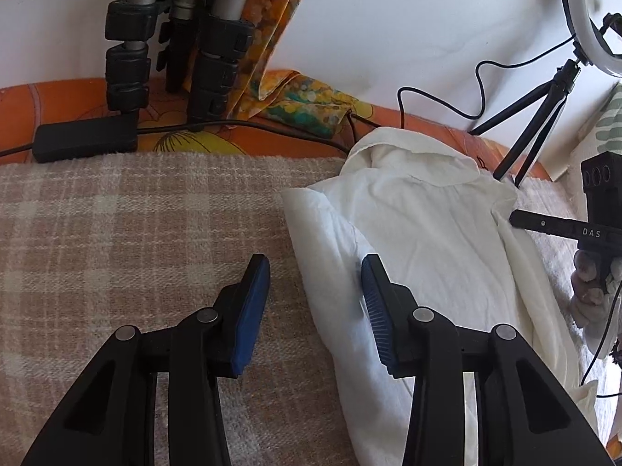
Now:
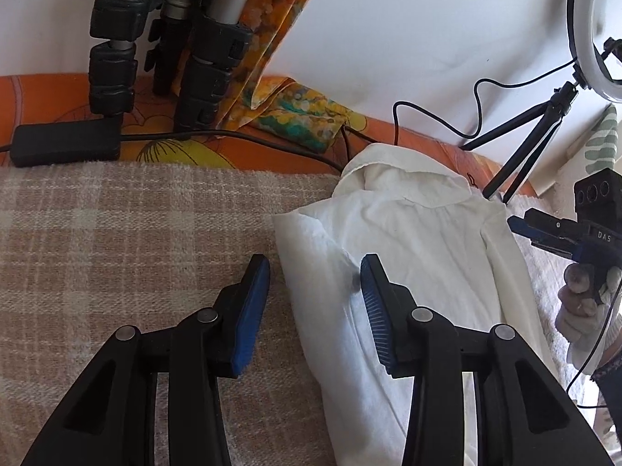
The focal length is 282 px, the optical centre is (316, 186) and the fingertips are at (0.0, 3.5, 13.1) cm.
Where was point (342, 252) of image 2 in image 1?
[350, 227]
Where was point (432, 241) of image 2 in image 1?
[441, 217]
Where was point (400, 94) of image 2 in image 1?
[403, 80]
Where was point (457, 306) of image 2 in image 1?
[469, 280]
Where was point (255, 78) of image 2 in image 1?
[260, 70]
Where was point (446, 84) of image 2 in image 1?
[447, 69]
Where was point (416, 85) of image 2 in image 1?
[418, 71]
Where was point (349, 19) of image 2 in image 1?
[346, 12]
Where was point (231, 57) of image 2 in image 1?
[236, 50]
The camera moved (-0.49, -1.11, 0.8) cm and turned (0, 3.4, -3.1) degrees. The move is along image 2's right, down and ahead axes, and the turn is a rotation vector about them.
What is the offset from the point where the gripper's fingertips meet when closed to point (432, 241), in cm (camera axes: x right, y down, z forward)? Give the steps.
Same point in image 1: (441, 217)
Lens distortion: small
With the camera's turn undone = (441, 217) rotated by (0, -3.4, 3.1) degrees = (420, 222)
Shift in y = 222 - 241 = -19 px
Pixels from centre = 222 - 186 = 36 px
Depth = (focal length · move down - pixels from centre · move ahead) / shift = (282 · (-1.11) - 36 · 0.8) / (-19) = (-313.02 - 28.8) / (-19) = -341.82 / (-19) = 18.0 cm
Right of the camera ≈ 8.0 cm
Down from the camera ≈ 3.7 cm
Offset = (right, down, depth) - fingertips = (8.0, 3.7, 18.0) - (0.0, 3.5, 13.1) = (8.0, 0.2, 4.9) cm
Would closing now pinch that exact spot? no
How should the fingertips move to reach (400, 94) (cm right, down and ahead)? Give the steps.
Same point in image 1: (403, 80)
Lens distortion: too large to triangulate
Depth by eye ≈ 25.3 cm
Right of the camera ≈ 8.1 cm
Down from the camera ≈ -8.9 cm
Offset = (right, down, depth) - fingertips = (8.1, -8.9, 25.3) - (0.0, 3.5, 13.1) = (8.1, -12.4, 12.2) cm
Would closing now pinch that exact spot? no
